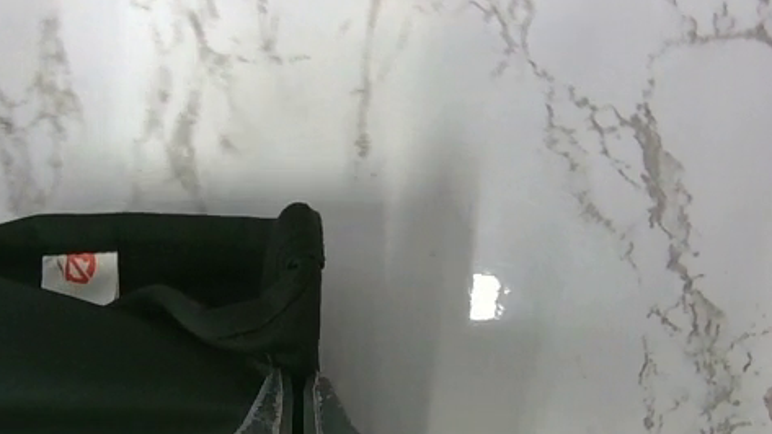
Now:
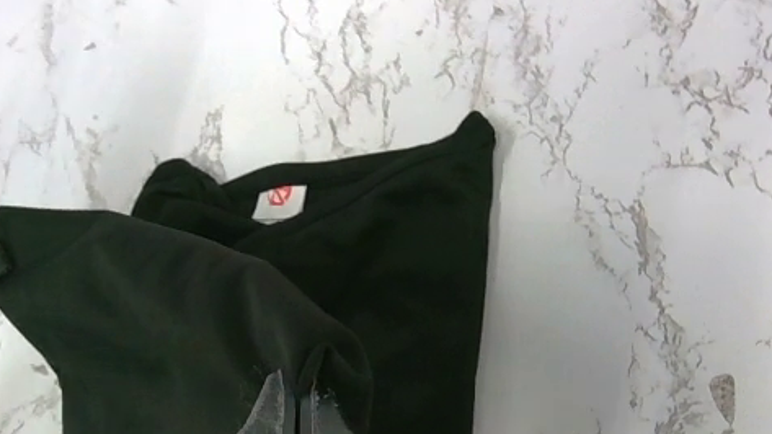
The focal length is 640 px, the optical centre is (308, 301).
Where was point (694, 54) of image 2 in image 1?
out of view
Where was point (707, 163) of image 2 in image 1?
[760, 30]
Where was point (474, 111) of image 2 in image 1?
moved
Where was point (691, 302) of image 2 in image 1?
[733, 270]
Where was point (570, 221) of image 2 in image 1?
[540, 145]
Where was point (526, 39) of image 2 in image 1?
out of view
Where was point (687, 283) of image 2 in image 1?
[728, 239]
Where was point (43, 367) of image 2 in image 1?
out of view
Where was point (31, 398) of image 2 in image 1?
out of view
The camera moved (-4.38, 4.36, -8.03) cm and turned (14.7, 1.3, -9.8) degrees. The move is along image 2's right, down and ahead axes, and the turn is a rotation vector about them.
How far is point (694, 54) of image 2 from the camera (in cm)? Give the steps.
Match in image 1: out of view, so can't triangulate
Estimated depth ≈ 23.2 cm
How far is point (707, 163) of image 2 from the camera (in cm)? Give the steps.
Match in image 1: (760, 30)
Lens distortion: small
With the camera's turn undone = (760, 30) rotated by (-14.7, -1.3, 9.8) degrees = (738, 282)
Shift in y = 282 - 163 = 119 px
Pixels from centre = 282 - 301 = -19 px
Depth = (focal length × move down - pixels from centre × move ahead) / shift = (640 × 4.36 - (-19) × (-8.03)) / 119 = (2790.4 - 152.57) / 119 = 2637.83 / 119 = 22.2 cm
